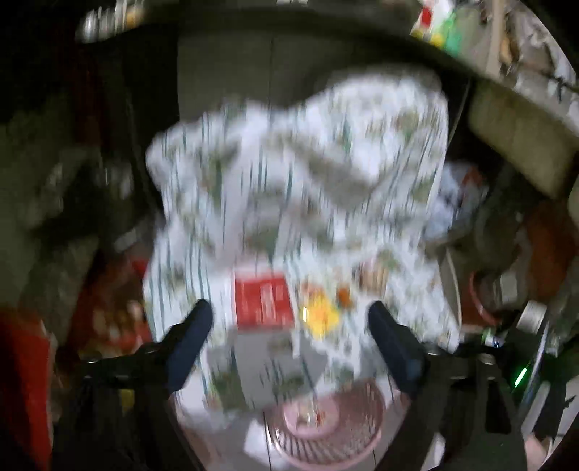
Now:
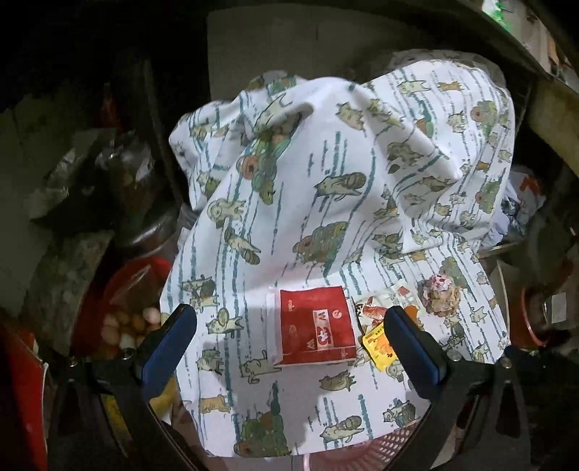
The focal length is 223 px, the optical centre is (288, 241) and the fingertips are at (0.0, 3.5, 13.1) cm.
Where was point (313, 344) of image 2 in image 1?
[260, 316]
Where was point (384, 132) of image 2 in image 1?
[301, 154]
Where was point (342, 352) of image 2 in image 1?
[283, 322]
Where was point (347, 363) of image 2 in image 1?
[288, 331]
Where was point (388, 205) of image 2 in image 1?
[309, 210]
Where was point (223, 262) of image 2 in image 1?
[190, 257]
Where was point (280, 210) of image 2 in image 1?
[226, 217]
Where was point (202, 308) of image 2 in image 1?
[175, 293]
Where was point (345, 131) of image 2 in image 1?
[267, 158]
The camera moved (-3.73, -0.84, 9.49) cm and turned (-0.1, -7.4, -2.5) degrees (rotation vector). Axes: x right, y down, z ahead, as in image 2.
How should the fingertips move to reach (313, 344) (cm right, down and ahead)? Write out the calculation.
Match in image 1: (260, 316)
Lens distortion: too large to triangulate
Depth ~ 25.9 cm
Right of the camera ~ 3.3 cm
Down from the camera ~ 13.0 cm
From the fingertips = (right, down, depth) - fingertips = (3.3, 13.0, 25.9) - (0.0, 3.5, 13.1) = (3.3, 9.5, 12.8) cm
Would the fingertips close on that exact spot? no
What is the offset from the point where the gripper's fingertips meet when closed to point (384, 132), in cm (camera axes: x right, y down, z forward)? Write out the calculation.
Match in image 1: (301, 154)
Lens distortion: too large to triangulate
Depth ~ 19.3 cm
Right of the camera ~ 9.9 cm
Down from the camera ~ -11.2 cm
From the fingertips = (right, down, depth) - fingertips = (9.9, -11.2, 19.3) - (0.0, 3.5, 13.1) = (9.9, -14.7, 6.2) cm
Would the fingertips close on that exact spot? no
